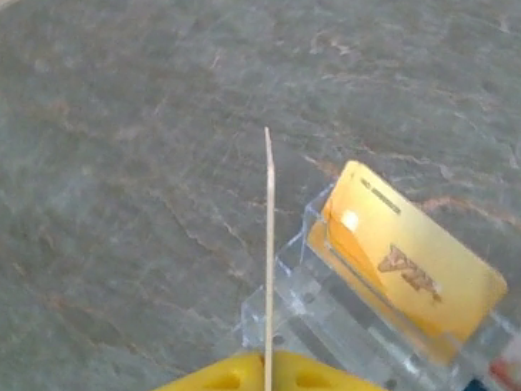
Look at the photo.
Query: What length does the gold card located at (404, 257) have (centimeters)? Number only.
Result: 9.1
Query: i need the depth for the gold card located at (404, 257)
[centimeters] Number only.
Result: 25.8
